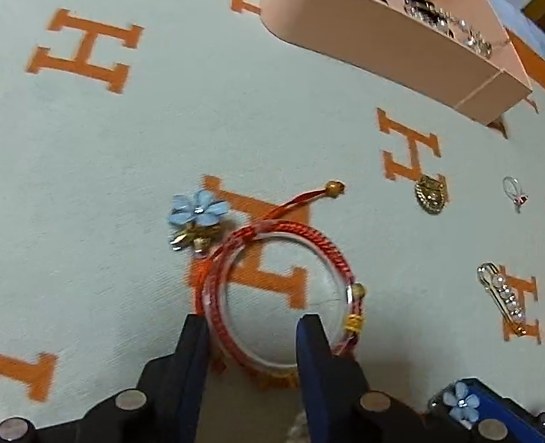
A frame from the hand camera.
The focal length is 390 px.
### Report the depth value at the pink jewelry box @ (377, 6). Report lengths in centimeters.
Estimated at 17.0 cm.

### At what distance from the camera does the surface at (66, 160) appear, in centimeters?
Maybe 13.1 cm.

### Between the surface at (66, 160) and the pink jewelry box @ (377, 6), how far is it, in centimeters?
That's roughly 15.9 cm.

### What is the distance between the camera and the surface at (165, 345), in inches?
The camera is 4.9 in from the surface at (165, 345).

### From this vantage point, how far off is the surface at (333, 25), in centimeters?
Maybe 18.4 cm.

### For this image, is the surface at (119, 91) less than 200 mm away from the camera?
yes

